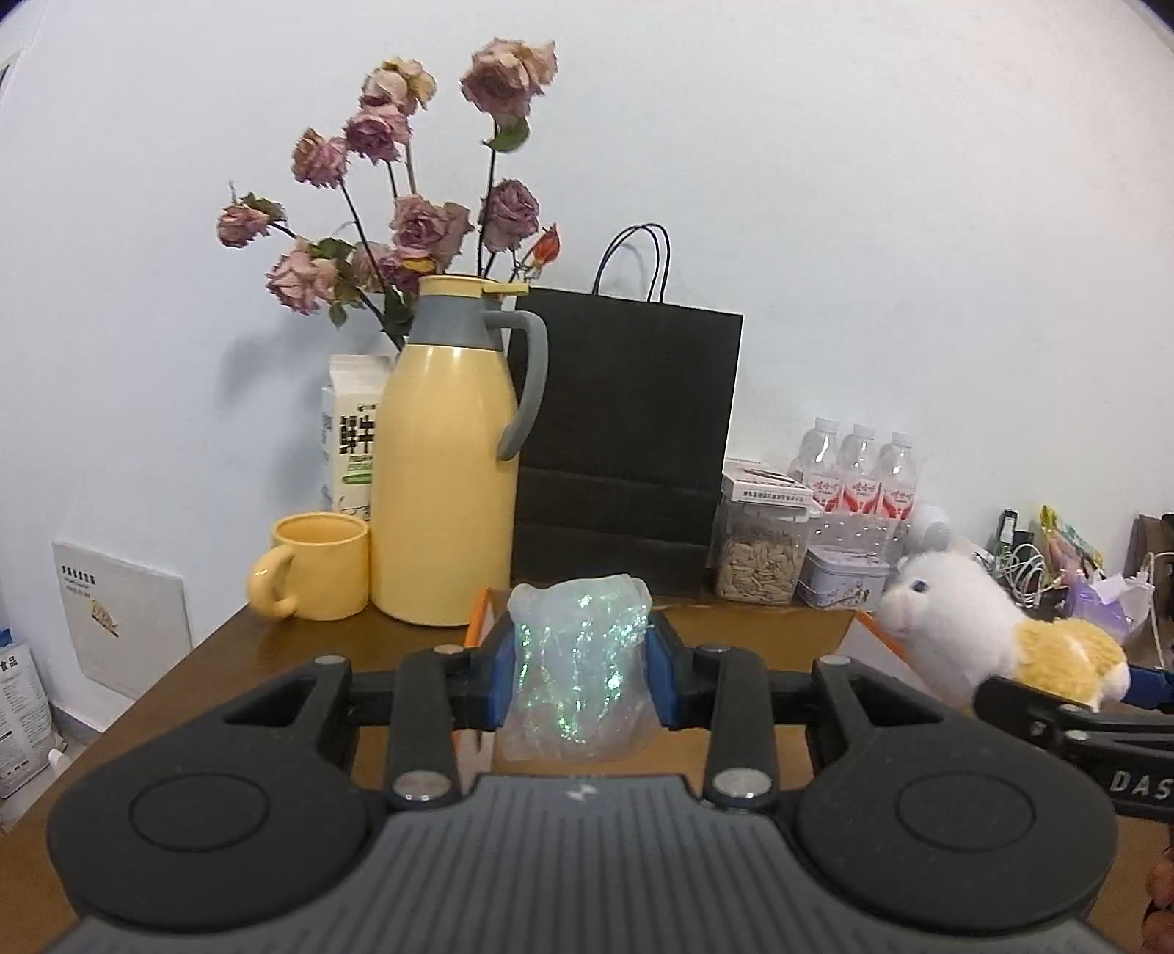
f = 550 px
If I nudge the alpaca closer to the yellow mug, which way does it travel in the photo, right or left?
left
If this photo were mirrored horizontally, would the yellow thermos jug appear to the right or left of the seed jar?
right
With a depth crop keeping only points closer than some threshold, which of the alpaca or the yellow thermos jug could be kept while the other is removed?
the alpaca
Suppose I rotate this shot 90° counterclockwise to make it portrait. Will the seed jar sit higher or lower in the frame than the yellow thermos jug?
higher
If you number the objects in this photo along a horizontal line so that the alpaca gets a larger number than the yellow mug, do you start counting from the left or right?
left
